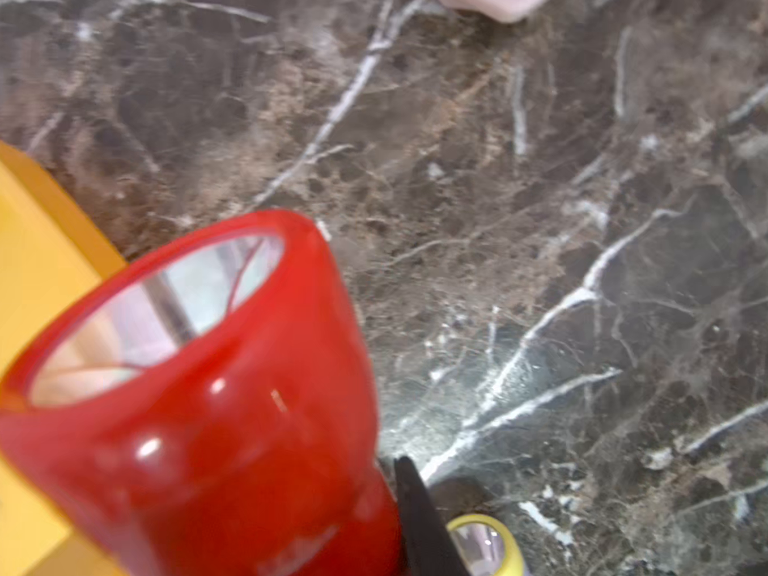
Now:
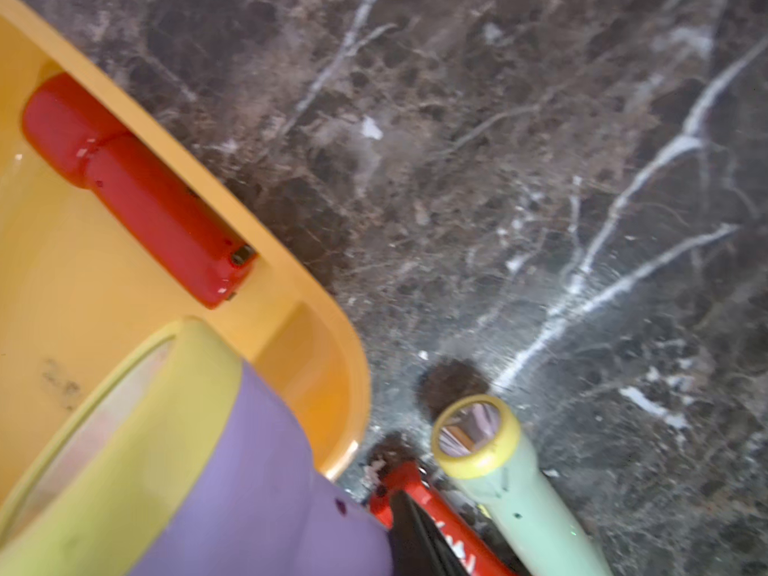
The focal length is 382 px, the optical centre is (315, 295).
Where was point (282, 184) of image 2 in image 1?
hidden
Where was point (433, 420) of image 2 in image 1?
hidden
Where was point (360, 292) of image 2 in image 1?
hidden
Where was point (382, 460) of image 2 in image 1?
out of view
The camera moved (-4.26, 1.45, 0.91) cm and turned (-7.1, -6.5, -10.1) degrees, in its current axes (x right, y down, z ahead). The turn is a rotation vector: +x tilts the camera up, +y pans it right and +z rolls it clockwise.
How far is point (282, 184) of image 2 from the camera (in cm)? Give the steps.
Match in image 1: hidden, so can't triangulate
Depth by eye ≈ 20.5 cm
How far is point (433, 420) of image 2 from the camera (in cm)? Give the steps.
Match in image 1: hidden, so can't triangulate
Depth by eye ≈ 22.2 cm
